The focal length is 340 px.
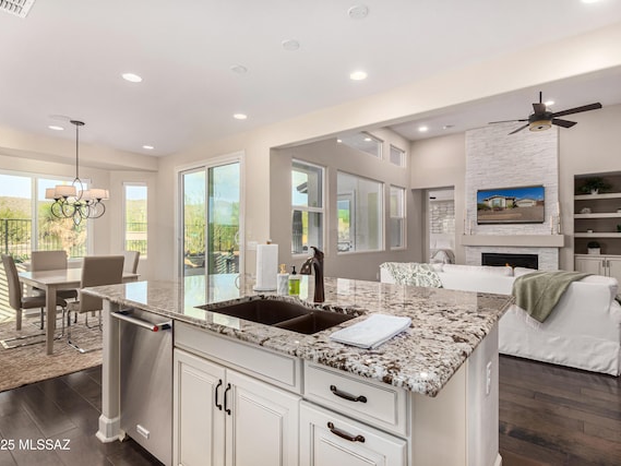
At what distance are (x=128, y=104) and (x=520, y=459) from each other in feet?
15.5

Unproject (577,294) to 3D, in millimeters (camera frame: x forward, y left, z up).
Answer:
(2929, -2381, -543)

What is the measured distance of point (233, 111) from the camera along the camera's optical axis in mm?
4242

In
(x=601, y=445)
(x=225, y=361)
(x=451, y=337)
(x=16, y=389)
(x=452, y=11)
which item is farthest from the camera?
(x=16, y=389)

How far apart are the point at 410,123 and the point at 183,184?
452 centimetres

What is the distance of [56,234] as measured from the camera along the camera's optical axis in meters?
6.01

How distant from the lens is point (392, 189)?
755 cm

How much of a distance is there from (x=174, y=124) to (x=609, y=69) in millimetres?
4668

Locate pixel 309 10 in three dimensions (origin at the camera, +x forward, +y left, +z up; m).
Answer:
(2.30, 0.00, 1.51)

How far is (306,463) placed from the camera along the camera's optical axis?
3.78 ft

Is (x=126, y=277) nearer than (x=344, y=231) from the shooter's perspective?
Yes

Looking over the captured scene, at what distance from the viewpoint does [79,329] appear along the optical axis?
181 inches

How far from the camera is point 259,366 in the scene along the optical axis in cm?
134

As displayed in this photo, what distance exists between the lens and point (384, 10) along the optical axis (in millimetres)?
2293

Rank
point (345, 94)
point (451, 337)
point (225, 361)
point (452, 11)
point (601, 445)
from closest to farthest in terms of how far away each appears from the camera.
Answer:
point (451, 337)
point (225, 361)
point (601, 445)
point (452, 11)
point (345, 94)

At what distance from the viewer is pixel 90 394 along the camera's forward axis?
278 cm

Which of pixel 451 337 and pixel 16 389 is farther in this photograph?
pixel 16 389

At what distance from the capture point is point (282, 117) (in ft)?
14.5

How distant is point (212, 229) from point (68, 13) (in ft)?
12.0

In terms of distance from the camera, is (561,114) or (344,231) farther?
(344,231)

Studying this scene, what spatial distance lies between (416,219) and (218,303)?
7.14 metres

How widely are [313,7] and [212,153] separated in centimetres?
366

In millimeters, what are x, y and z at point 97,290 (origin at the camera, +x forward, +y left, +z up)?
(2172, 1319, -360)
